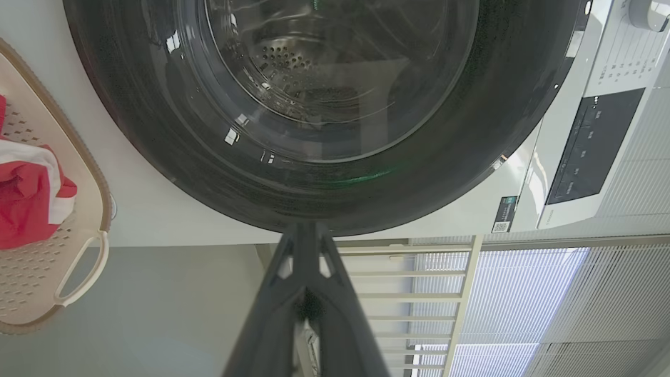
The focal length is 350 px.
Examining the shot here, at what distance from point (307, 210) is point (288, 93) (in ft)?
0.54

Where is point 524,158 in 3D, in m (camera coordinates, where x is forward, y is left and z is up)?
(0.565, -0.296, 0.047)

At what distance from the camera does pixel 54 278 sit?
424 millimetres

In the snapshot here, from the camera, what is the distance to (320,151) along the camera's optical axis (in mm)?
491

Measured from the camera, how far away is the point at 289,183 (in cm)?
49.0

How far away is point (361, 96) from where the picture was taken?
0.47 m

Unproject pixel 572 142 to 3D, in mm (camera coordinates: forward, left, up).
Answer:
(565, -372, 72)

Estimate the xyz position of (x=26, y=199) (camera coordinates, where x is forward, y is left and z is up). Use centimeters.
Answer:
(39.6, 39.3, -1.4)

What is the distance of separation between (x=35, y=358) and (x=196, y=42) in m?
0.52

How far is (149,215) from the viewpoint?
489 millimetres

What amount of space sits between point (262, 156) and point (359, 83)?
163mm

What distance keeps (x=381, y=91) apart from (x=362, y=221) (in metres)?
0.18

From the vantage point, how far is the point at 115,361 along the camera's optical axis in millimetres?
648

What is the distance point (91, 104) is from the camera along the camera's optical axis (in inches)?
16.44

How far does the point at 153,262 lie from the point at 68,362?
0.959ft

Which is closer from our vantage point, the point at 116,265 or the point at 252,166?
the point at 252,166

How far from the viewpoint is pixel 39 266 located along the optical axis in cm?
42.6

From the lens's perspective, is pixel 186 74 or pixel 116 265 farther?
pixel 116 265

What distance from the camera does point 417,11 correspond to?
15.88 inches

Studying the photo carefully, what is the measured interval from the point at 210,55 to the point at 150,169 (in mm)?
178

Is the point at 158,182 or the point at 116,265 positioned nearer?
the point at 158,182
